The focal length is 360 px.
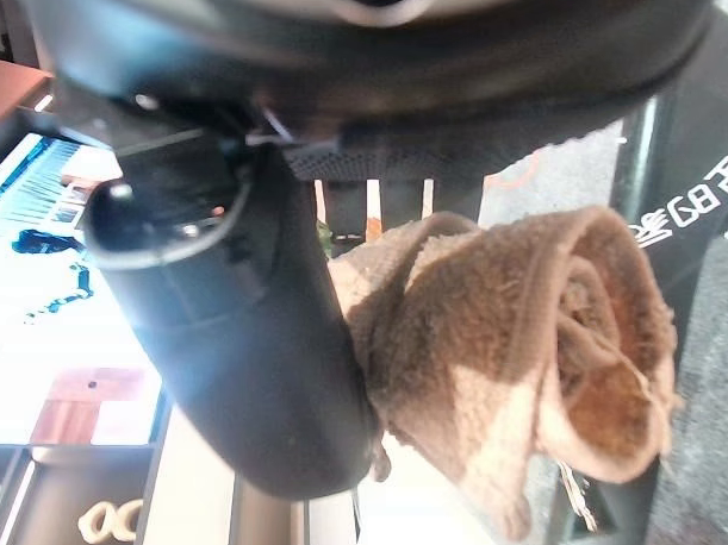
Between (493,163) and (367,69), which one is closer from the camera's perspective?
(367,69)

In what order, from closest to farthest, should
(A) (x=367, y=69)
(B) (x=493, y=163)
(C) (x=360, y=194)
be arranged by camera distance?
(A) (x=367, y=69) < (B) (x=493, y=163) < (C) (x=360, y=194)

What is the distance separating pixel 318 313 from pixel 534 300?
0.04 metres

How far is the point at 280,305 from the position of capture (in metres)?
0.06

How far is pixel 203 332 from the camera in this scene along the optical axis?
0.186ft

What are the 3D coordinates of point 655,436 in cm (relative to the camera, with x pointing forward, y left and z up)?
(7.4, -6.1, -3.4)

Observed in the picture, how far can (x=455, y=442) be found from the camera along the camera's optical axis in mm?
76

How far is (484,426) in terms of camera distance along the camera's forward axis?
0.07m

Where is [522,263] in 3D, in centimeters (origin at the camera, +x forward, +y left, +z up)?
(7.2, -3.2, 0.2)

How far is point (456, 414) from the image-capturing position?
0.07 m

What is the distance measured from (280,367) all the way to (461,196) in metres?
0.08

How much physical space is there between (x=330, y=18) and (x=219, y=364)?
0.170 feet

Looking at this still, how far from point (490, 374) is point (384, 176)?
4.5 centimetres

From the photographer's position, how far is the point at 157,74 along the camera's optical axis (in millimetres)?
45

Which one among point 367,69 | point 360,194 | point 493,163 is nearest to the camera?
point 367,69

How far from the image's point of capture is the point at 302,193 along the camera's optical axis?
63 millimetres

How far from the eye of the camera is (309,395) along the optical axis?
7.0 cm

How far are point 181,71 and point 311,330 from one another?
0.140 feet

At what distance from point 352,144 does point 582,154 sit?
14.80 inches

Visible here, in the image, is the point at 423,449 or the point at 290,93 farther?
the point at 423,449

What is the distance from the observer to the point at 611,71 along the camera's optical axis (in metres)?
0.05

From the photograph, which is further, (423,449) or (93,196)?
(423,449)

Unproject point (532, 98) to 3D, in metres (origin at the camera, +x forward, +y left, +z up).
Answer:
(0.050, -0.023, 0.024)
